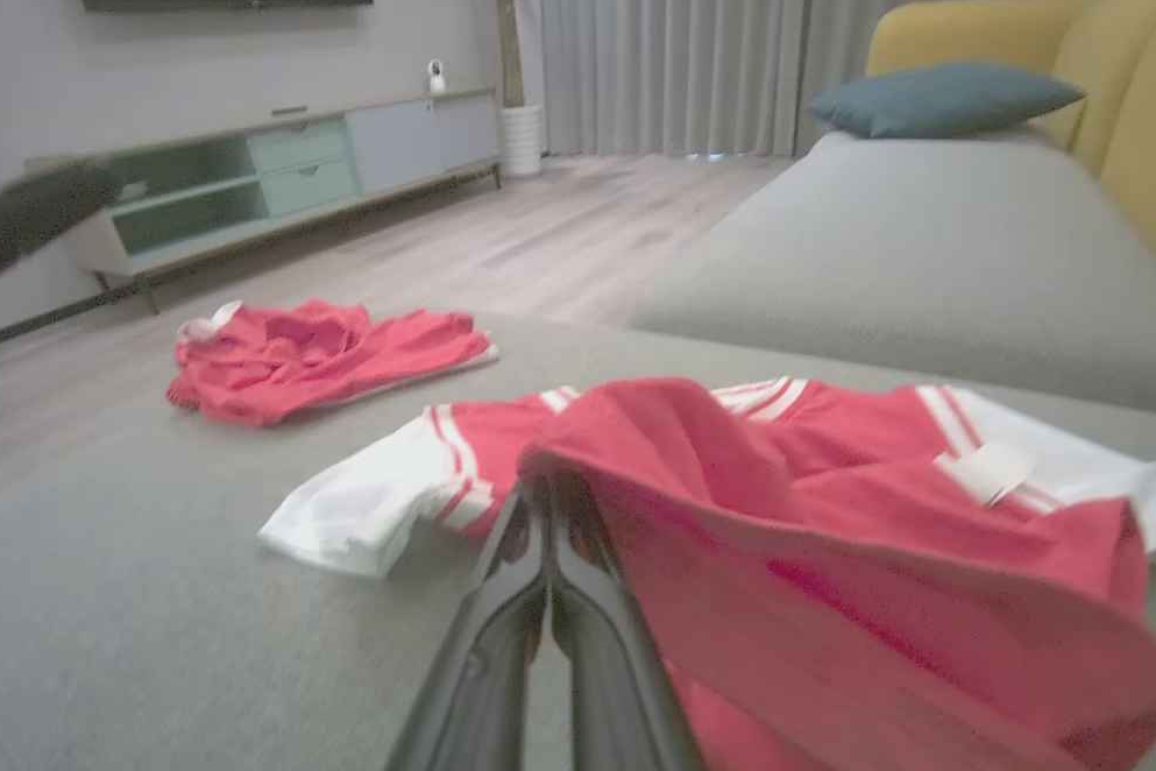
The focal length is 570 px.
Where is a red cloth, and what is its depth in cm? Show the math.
Position in the image: (286, 361)
Edges: (182, 371), (491, 345)
Size in pixels = √((491 − 182)² + (371 − 345)²) = 310 px
Physical size ≈ 23.6 cm
Depth = focal length × physical size / size in pixels = 570 × 23.6 / 310 = 43.4 cm
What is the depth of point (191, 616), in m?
0.274
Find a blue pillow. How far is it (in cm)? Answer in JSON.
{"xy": [954, 99], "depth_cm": 128.4}
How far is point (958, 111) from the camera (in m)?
1.279
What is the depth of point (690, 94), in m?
3.417
